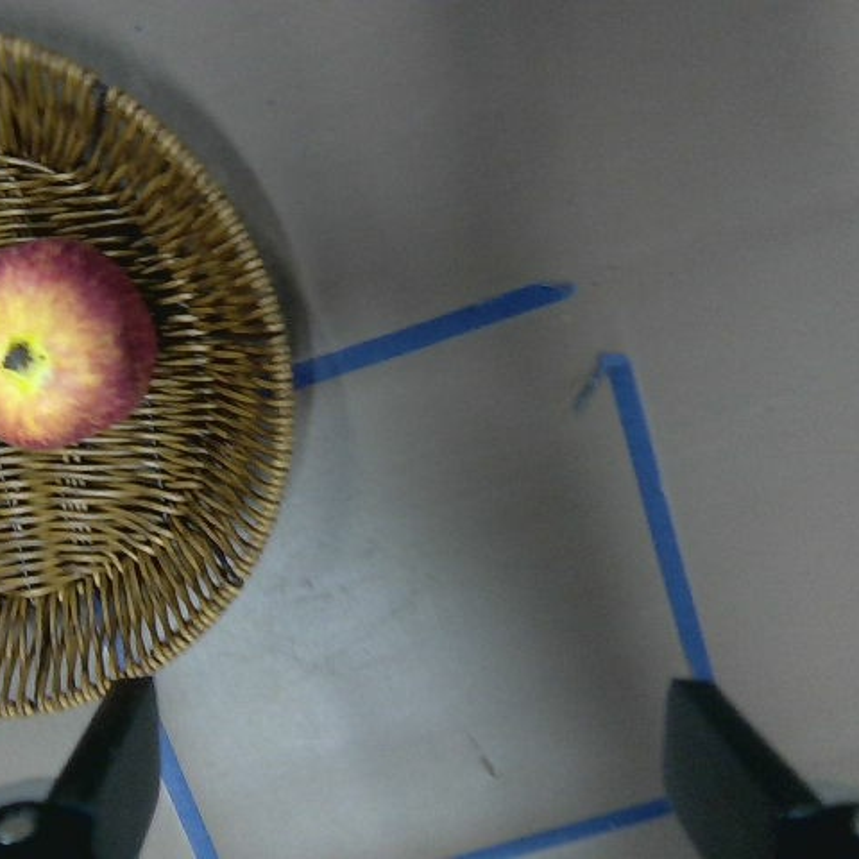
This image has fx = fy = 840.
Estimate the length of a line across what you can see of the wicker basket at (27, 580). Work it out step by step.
Actual span: about 24.4 cm
Opposite edges: (19, 42), (19, 713)
Span in pixels = 713 - 42 = 671 px
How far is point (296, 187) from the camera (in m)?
0.319
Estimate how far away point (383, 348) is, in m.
0.333
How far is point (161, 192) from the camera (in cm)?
29.9
